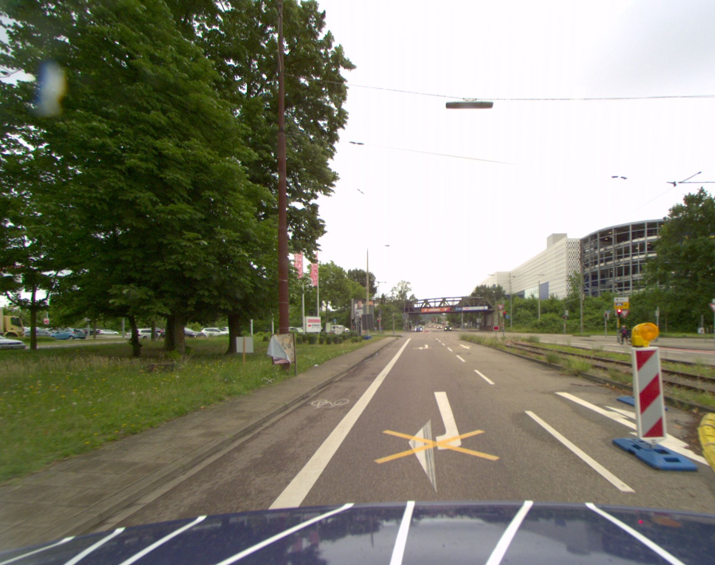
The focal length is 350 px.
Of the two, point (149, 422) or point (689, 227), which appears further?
point (689, 227)

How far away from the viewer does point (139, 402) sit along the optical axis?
674cm

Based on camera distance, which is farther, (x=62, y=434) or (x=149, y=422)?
(x=149, y=422)

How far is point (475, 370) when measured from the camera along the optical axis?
11646mm

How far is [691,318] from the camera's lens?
47.5 metres

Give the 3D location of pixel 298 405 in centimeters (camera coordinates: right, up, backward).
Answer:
(-124, -271, -763)

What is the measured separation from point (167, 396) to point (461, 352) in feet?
51.1

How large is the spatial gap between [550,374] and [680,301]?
5117 centimetres

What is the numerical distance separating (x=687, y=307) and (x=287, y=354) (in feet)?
226

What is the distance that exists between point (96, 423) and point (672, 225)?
6749cm

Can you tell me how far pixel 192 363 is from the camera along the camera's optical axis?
14.9m

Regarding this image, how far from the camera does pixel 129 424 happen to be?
18.3 ft

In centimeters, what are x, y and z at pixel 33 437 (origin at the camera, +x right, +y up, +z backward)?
(-420, -208, -509)

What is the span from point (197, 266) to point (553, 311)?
213 ft

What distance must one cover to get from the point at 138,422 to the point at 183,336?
10.4 metres

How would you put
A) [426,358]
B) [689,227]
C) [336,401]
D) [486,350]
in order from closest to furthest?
[336,401] < [426,358] < [486,350] < [689,227]

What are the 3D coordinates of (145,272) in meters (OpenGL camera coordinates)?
(-7.26, 0.21, -13.69)

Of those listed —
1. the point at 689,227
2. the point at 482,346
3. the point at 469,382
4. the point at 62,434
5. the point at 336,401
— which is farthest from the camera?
the point at 689,227

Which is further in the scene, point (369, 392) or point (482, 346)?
point (482, 346)

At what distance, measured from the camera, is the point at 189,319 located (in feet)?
52.1

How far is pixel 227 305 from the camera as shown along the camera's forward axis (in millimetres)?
14433

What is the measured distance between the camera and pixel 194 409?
6603 millimetres

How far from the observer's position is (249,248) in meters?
14.7
